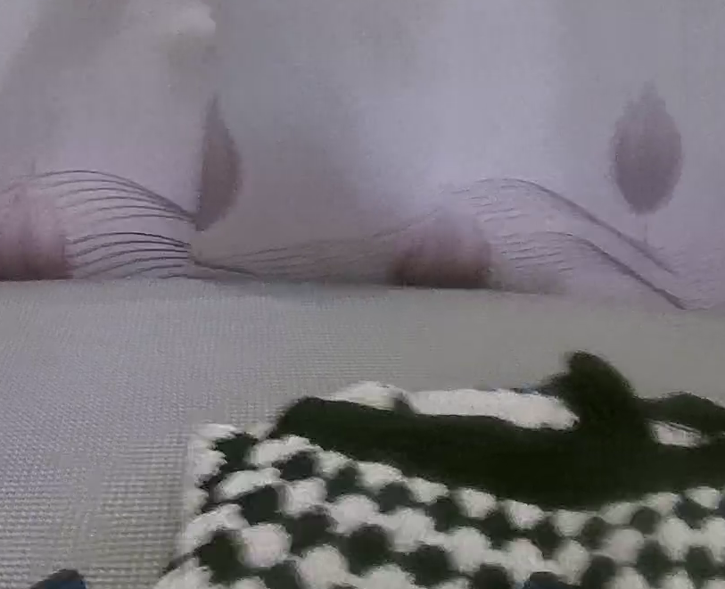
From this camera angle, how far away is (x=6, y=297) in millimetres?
356

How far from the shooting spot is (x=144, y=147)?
14.10 inches

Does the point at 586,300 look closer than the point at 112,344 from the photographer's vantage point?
No

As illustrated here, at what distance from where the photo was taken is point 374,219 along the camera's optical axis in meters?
0.380

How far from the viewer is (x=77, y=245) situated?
37.8cm

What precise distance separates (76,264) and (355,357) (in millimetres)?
190

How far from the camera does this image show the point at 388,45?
13.52 inches

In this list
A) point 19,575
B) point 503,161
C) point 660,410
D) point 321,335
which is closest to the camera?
point 19,575

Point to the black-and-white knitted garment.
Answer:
(493,537)

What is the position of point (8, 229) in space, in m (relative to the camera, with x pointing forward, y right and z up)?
(0.372, -0.214, 0.047)

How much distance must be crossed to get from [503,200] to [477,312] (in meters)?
0.073

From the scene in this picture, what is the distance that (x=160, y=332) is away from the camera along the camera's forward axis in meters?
0.324

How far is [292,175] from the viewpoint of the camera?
1.189ft

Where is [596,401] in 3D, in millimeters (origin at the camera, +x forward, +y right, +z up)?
(265, 97, -41)

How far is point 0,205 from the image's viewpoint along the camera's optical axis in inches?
14.44

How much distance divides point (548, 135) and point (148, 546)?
0.316 metres

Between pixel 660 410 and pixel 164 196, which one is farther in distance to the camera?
pixel 164 196

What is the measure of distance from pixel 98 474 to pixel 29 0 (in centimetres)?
27.6
